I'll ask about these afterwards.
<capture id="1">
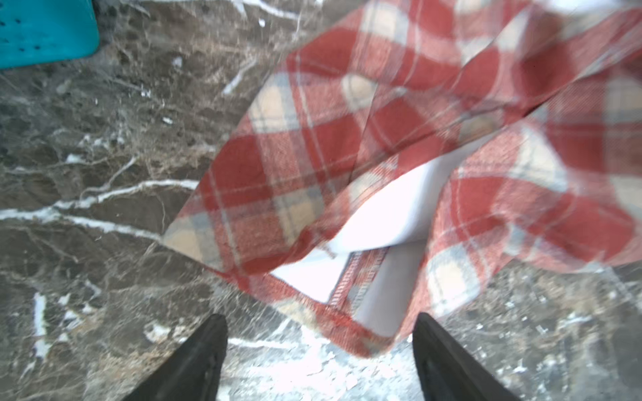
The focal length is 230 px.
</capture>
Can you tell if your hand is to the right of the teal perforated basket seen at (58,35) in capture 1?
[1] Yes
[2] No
[1]
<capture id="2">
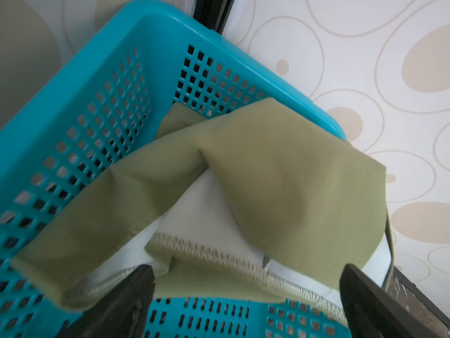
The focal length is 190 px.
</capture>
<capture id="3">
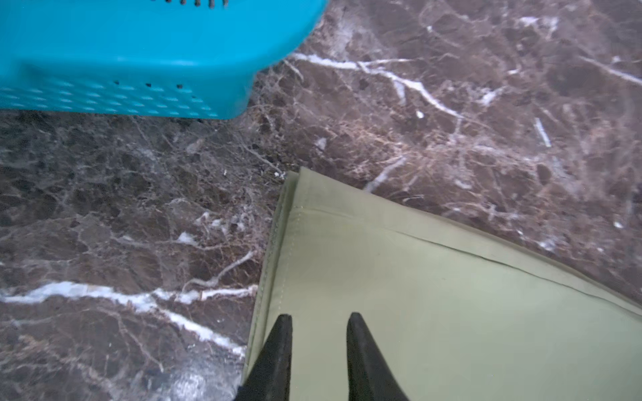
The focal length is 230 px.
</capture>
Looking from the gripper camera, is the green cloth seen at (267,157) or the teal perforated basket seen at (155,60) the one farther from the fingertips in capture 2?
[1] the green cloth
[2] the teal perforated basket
[2]
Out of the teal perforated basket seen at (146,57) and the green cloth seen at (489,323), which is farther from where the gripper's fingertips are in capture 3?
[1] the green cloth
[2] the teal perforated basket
[1]
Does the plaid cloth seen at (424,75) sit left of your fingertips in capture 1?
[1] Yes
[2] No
[2]
